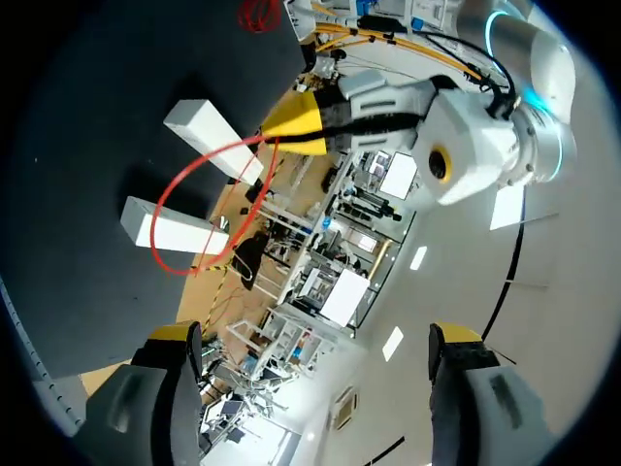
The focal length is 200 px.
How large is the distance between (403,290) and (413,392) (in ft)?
9.455

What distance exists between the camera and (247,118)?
50.0cm

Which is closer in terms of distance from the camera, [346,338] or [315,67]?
[315,67]

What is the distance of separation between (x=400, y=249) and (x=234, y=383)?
534.7 centimetres

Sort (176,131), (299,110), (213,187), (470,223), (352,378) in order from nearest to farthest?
(299,110), (176,131), (213,187), (470,223), (352,378)

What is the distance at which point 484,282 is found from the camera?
1.604 metres

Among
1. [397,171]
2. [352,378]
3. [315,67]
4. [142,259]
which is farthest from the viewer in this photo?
[352,378]

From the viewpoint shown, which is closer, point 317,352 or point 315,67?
point 315,67

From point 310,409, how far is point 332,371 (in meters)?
1.428

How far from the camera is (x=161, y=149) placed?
1.018 feet

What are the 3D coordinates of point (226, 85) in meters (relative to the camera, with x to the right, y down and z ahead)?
(-0.219, -0.372, 0.363)

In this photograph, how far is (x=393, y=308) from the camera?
4.296 meters

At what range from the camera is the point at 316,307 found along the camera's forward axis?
562.0cm

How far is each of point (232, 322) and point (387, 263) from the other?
14.962 ft

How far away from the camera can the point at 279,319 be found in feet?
14.747

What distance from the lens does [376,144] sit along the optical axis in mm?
161

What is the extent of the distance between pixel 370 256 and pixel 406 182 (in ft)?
12.694

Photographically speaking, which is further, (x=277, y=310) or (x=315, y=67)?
(x=277, y=310)

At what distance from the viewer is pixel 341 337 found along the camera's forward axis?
14.440 feet

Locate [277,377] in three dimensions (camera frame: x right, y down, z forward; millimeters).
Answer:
(-1027, 3795, 4569)

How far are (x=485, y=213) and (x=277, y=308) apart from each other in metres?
4.736

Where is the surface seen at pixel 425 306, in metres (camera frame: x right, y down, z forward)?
(1.782, 1.114, 2.850)

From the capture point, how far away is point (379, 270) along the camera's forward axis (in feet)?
19.057
